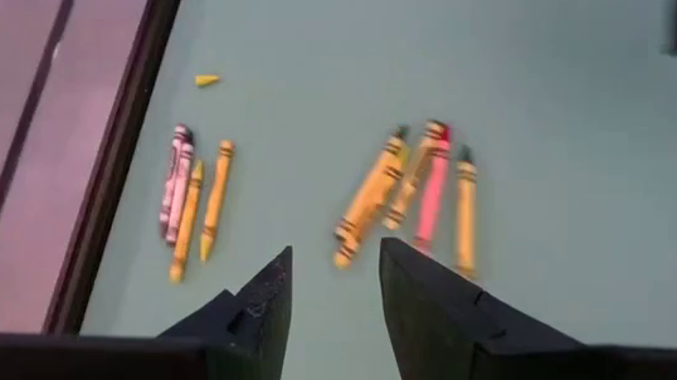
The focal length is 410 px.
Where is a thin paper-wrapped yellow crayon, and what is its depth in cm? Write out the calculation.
Position in the image: (434, 127)
Opposite edges: (389, 228), (437, 122)
Size in pixels = √((437 - 389)² + (228 - 122)²) = 116 px
True size ≈ 7.9 cm
Distance from the camera = focal length · true size / size in pixels = 410 · 7.9 / 116 = 27.9 cm
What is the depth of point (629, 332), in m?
0.220
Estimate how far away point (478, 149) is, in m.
0.267
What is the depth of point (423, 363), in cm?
7.6
